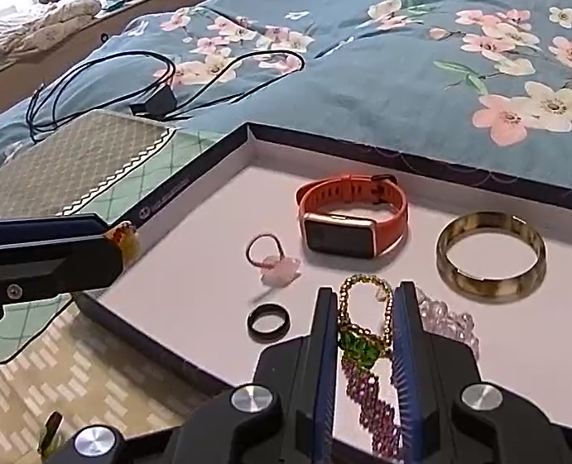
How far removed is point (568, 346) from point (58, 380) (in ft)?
0.883

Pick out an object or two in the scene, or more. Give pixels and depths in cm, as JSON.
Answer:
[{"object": "green pendant", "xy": [360, 344], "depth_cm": 12.8}]

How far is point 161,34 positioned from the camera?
1042 mm

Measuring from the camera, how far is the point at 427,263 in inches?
10.98

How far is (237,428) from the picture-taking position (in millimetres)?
78

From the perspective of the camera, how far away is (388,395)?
0.720 feet

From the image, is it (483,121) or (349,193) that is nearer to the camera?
(349,193)

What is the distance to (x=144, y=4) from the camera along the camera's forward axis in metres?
2.302

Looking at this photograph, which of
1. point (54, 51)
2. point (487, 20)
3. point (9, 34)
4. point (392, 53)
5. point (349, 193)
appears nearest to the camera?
point (349, 193)

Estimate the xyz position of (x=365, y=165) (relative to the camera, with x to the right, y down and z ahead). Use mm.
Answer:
(53, -44, 337)

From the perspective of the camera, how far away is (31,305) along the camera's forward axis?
31.2 cm

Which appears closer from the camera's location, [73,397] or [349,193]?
[73,397]

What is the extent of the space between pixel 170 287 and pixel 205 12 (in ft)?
3.275

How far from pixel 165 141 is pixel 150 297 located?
7.63 inches

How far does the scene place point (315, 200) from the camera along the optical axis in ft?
1.074

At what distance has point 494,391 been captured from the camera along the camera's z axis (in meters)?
0.079

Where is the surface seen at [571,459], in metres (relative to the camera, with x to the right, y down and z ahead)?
(0.043, 0.037, 0.065)

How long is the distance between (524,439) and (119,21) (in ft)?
8.336
